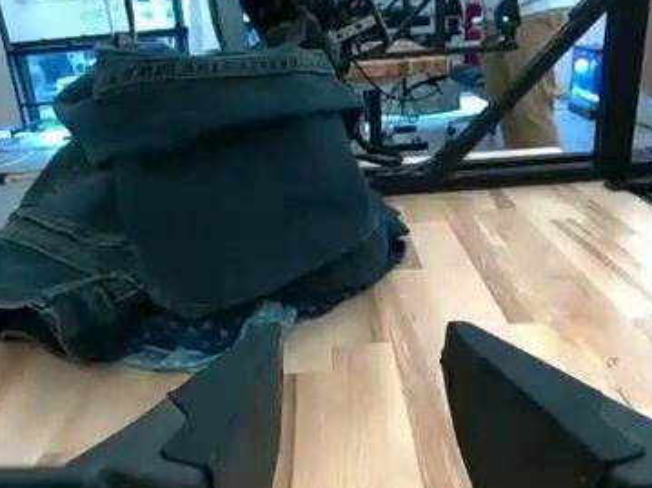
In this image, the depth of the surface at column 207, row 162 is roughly 17 in.
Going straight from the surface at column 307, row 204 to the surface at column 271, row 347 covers 14 in.
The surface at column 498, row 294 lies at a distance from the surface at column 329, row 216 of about 6 in.
